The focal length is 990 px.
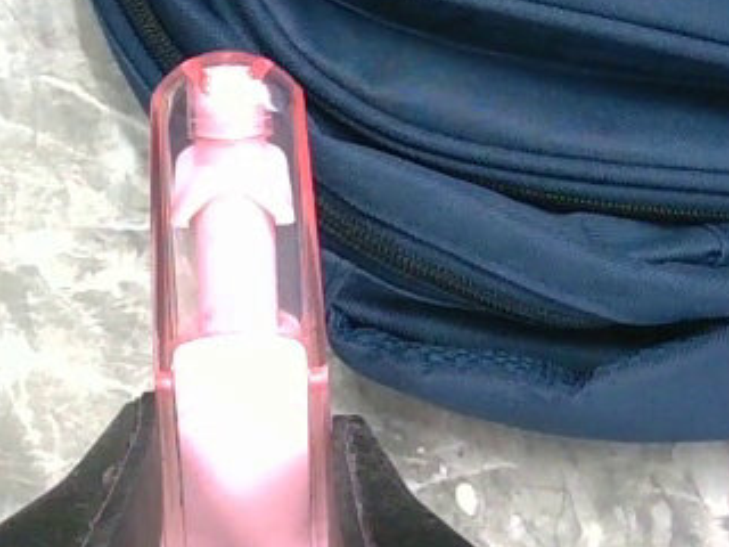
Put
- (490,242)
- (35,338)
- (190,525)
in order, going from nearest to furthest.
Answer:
(190,525) → (490,242) → (35,338)

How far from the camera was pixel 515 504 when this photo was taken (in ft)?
0.906

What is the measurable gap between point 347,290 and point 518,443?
0.270 feet

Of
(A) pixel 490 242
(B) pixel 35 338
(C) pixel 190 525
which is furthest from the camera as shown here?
(B) pixel 35 338

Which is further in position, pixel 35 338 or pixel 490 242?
pixel 35 338

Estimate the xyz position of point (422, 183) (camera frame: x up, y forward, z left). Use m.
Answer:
(0.019, 0.208, -0.011)

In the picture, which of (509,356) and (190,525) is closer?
(190,525)

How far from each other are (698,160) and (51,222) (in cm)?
16.0

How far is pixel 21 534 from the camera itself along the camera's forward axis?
3.66 inches

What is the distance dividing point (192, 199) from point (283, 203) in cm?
1.2

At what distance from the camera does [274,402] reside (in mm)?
129

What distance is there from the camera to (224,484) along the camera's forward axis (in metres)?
0.129

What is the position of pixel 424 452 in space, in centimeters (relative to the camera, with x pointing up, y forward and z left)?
(-4.9, 27.2, -1.5)

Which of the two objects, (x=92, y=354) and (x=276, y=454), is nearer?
(x=276, y=454)

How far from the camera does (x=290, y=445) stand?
0.130m

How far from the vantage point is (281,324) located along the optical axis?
12.8 cm

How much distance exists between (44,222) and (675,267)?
0.509ft

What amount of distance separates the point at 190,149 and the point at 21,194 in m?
0.146

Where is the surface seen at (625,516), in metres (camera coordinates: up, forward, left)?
(-0.068, 0.282, -0.071)

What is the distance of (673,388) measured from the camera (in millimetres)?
230

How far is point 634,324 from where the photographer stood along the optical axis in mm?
238

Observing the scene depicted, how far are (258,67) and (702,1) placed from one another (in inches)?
5.48

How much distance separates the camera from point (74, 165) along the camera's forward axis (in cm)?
25.7
